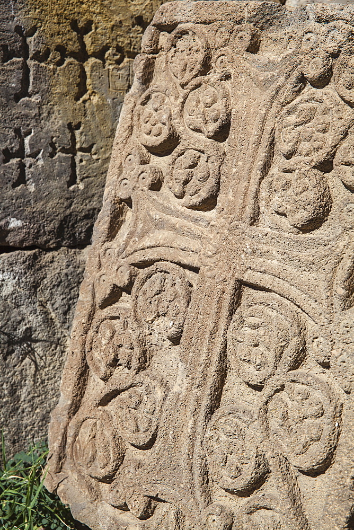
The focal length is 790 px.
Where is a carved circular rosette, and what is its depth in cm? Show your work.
Position in the image: (303, 420)
Edge pixels: (290, 372), (317, 471)
Apparent size = sqrt((317 - 290)**2 + (471 - 372)**2) = 103 px
True size ~ 14.5 cm
Depth = focal length * true size / apparent size = 790 * 14.5 / 103 = 111.2 cm
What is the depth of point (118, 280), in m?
1.300
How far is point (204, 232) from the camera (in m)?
1.226
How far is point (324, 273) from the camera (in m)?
1.122
